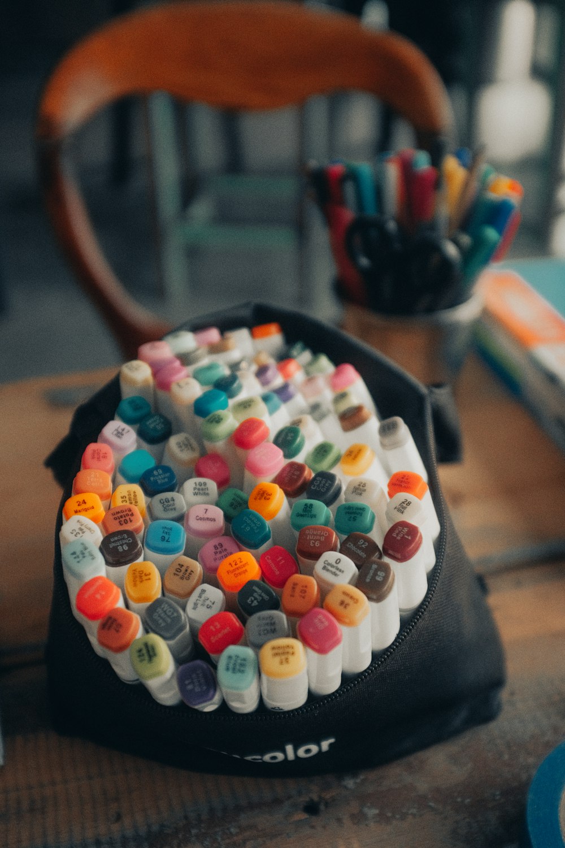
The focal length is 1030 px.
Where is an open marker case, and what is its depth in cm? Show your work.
Position in the image: (368, 703)
Edge pixels: (69, 734), (456, 533)
Span in the image = √((456 − 69)² + (734 − 533)²) = 436 px
Real span ≈ 19.9 cm
Depth = focal length × real span / span in the image = 1030 × 19.9 / 436 = 47.0 cm
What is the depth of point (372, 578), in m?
0.43
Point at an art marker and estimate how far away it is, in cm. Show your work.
Position in the image: (407, 564)
Edge pixels: (400, 520), (413, 610)
Span in the image = √((413 − 400)² + (610 − 520)²) = 91 px
Real span ≈ 3.9 cm
Depth = focal length × real span / span in the image = 1030 × 3.9 / 91 = 44.1 cm
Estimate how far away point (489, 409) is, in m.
0.73
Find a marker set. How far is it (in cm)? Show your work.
Position in the image: (247, 524)
Edge pixels: (216, 707), (270, 324)
Span in the image = √((270 − 216)² + (707 − 324)²) = 387 px
Real span ≈ 17.3 cm
Depth = focal length × real span / span in the image = 1030 × 17.3 / 387 = 46.0 cm
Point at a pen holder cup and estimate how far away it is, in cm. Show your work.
Position in the image: (419, 338)
Edge pixels: (343, 328), (470, 344)
Span in the image = √((470 − 343)² + (344 − 328)²) = 128 px
Real span ≈ 8.2 cm
Depth = focal length × real span / span in the image = 1030 × 8.2 / 128 = 66.0 cm
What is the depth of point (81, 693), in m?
0.47
